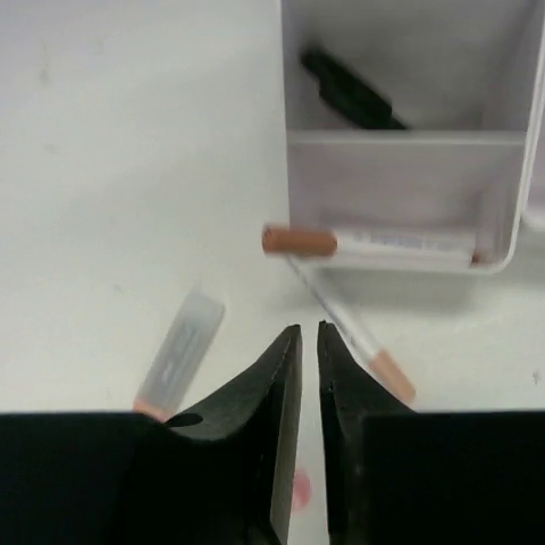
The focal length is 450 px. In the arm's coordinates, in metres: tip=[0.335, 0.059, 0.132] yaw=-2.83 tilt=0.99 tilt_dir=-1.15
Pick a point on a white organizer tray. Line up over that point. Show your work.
White organizer tray: at (461, 65)
Where the gripper would land: (349, 329)
Error right in the picture ≈ 0.060 m
Error up in the picture ≈ 0.118 m
Picture right, in the arm's axes = (cos(yaw), sin(yaw)) = (cos(-2.83), sin(-2.83)) = (-0.952, -0.307)
Picture up, in the arm's axes = (-sin(yaw), cos(yaw)) = (0.307, -0.952)
Move = error right · picture right + error up · picture up = 0.060 · (-0.952, -0.307) + 0.118 · (0.307, -0.952) = (-0.021, -0.131) m
Target = tip + move = (0.335, 0.059) + (-0.021, -0.131) = (0.314, -0.072) m
Distance to move = √((-0.021)² + (-0.131)²) = 0.133 m
Lined up to begin with (within 0.02 m)? 0.133 ≥ 0.02, so no
